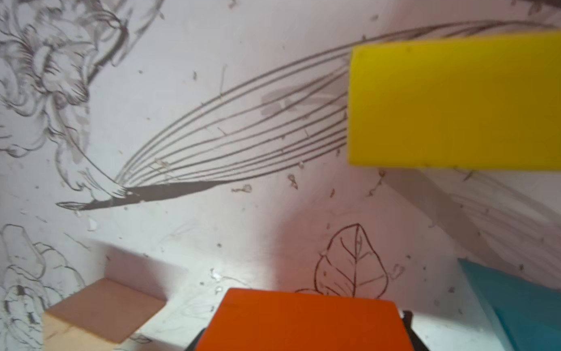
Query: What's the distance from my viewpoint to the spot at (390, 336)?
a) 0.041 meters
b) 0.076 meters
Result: b) 0.076 meters
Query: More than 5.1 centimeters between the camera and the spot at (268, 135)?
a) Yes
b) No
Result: a) Yes
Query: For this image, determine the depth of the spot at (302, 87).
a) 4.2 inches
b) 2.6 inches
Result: a) 4.2 inches
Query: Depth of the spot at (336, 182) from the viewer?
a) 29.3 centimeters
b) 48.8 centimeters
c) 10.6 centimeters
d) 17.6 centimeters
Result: c) 10.6 centimeters
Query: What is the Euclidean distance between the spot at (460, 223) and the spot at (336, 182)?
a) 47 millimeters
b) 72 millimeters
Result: a) 47 millimeters
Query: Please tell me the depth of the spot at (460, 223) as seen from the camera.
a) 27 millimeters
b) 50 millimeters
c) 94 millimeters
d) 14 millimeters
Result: c) 94 millimeters
